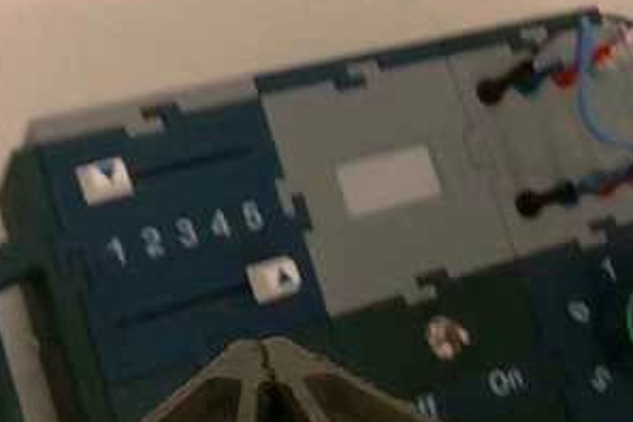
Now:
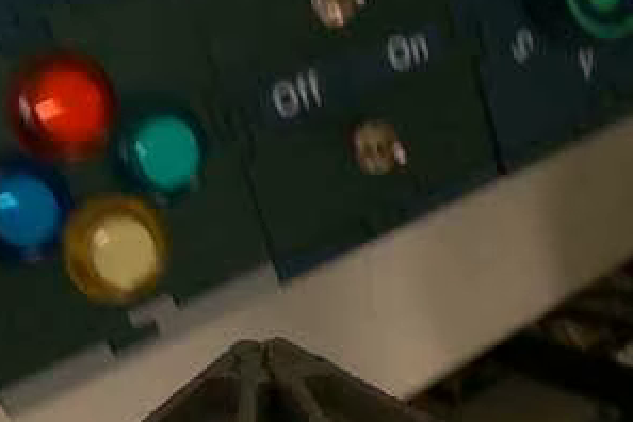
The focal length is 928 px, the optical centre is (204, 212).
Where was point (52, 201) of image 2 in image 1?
out of view
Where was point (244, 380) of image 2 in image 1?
on the gripper
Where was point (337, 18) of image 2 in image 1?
[448, 353]
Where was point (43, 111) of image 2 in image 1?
hidden
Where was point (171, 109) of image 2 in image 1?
hidden
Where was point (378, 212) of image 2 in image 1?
out of view
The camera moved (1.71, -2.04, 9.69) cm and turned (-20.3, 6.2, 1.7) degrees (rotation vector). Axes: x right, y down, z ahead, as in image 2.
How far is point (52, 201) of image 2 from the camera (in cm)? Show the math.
In image 1: out of view, so can't triangulate
Depth ≈ 27.0 cm
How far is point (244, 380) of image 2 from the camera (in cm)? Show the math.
In image 1: it moves with the camera, so can't triangulate
Depth ≈ 12.0 cm
